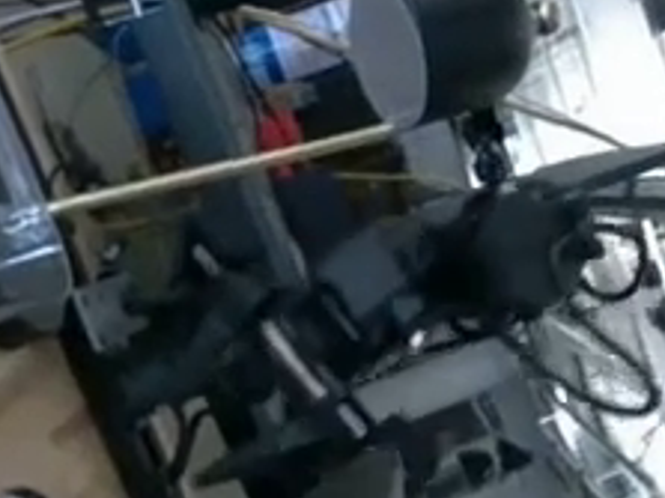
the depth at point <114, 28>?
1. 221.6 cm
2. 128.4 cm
2
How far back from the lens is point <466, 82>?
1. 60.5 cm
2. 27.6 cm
1
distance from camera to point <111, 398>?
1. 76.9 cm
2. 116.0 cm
1
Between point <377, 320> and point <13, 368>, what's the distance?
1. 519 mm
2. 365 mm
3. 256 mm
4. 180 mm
3
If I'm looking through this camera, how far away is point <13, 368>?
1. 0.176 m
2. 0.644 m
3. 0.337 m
2
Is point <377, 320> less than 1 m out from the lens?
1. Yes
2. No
1
